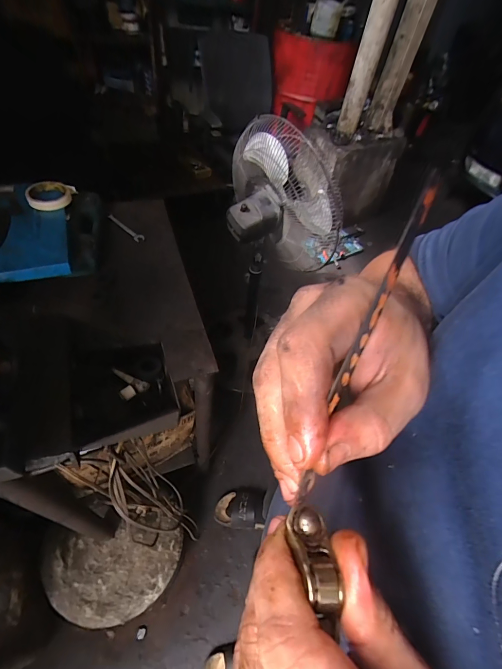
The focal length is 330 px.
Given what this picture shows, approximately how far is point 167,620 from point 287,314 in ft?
4.276

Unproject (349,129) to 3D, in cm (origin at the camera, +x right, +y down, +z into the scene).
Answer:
(57.6, -119.6, 191.7)

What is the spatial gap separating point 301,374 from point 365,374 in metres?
0.047

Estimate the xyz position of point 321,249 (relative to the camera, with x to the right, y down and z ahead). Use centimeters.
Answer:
(45.9, -55.7, 215.0)

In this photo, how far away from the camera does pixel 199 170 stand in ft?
7.030

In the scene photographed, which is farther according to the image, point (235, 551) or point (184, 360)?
point (235, 551)

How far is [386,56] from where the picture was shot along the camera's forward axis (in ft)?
5.671

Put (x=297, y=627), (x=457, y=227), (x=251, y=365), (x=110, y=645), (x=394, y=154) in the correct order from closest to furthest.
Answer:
(x=297, y=627) < (x=457, y=227) < (x=110, y=645) < (x=251, y=365) < (x=394, y=154)

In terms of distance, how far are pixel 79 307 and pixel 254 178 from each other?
2.183 ft

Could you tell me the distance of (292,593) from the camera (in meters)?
0.109

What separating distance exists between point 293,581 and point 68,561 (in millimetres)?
1052

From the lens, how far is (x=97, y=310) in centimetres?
70.2

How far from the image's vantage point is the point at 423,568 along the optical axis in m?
0.201

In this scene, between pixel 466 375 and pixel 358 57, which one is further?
pixel 358 57

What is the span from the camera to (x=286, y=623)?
10.2 centimetres

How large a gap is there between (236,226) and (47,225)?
48.9cm

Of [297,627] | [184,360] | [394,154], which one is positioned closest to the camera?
[297,627]

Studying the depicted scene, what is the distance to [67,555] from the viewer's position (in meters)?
0.884

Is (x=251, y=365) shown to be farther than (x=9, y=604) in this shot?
Yes

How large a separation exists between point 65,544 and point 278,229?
1.108 meters

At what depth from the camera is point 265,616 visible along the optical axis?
0.107 m

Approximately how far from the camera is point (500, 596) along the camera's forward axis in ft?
0.524

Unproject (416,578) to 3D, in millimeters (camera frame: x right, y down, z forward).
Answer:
(101, 150, 202)
